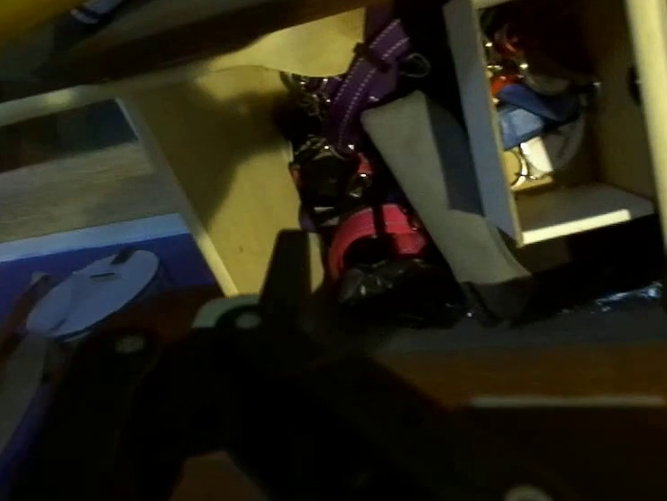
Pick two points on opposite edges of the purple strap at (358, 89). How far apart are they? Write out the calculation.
Actual span ≈ 9.9 cm
Edges: (324, 136), (403, 30)
Span in the image = sqrt((403 - 324)^2 + (136 - 30)^2) = 132 px
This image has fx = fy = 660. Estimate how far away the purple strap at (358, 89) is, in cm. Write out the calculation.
Distance = focal length * actual span / span in the image = 660 * 9.9 / 132 = 49.5 cm
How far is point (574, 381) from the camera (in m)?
0.365
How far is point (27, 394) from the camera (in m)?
1.170
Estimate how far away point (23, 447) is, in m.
1.066
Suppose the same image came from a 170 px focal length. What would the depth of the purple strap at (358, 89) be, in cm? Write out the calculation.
Distance = focal length * actual span / span in the image = 170 * 9.9 / 132 = 12.8 cm
